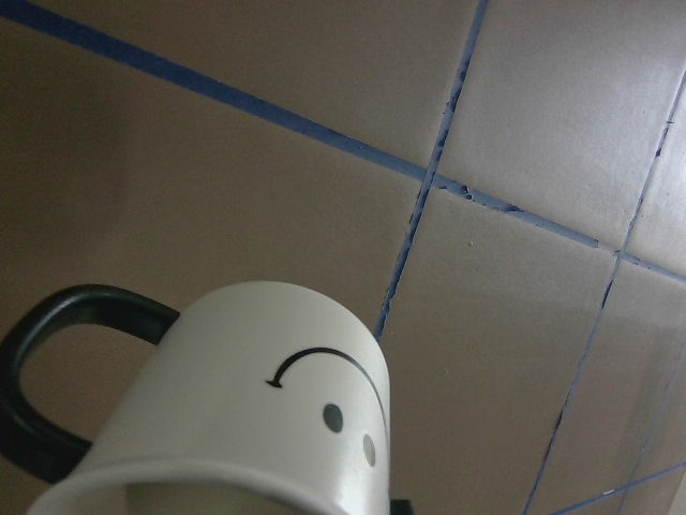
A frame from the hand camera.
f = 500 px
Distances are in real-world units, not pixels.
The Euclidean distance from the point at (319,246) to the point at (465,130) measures 16 centimetres.
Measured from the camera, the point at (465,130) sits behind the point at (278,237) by 8 centimetres.
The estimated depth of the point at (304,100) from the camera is 31 centimetres.
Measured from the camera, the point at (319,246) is 35 centimetres away.
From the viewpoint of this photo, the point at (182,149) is 27 centimetres away.
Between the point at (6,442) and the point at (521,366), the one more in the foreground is the point at (6,442).
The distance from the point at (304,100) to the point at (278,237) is 9 centimetres.
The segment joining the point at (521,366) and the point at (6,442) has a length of 54 centimetres.
